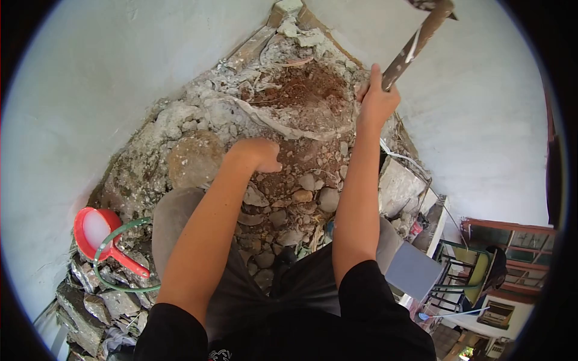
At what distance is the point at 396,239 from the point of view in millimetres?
356

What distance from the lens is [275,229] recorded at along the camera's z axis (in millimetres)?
656

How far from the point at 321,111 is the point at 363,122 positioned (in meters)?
0.34

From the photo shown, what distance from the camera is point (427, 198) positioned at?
2.558ft

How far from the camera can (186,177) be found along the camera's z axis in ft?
1.55

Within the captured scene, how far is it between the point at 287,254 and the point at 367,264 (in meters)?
0.45

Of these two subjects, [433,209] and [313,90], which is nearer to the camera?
[313,90]

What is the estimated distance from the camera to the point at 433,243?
2.457 ft

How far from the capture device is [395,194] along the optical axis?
732 mm

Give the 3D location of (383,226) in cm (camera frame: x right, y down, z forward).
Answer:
(22.3, 9.4, 34.3)

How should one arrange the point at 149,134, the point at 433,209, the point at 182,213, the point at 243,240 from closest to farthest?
1. the point at 182,213
2. the point at 149,134
3. the point at 243,240
4. the point at 433,209

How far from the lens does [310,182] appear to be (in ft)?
2.16

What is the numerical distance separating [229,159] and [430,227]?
115.7 centimetres

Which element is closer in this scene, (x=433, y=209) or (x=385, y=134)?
(x=385, y=134)

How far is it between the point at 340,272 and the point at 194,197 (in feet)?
0.94

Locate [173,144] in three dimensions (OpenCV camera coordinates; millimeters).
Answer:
(-322, -117, 491)

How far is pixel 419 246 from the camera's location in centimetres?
78.8

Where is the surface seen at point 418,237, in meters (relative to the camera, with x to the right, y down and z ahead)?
(0.829, 0.323, 0.825)

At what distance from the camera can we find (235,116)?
1.824ft

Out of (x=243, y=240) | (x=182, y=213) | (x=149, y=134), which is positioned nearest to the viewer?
(x=182, y=213)

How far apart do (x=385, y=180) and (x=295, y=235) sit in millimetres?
441

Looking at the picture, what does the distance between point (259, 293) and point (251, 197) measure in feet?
1.08
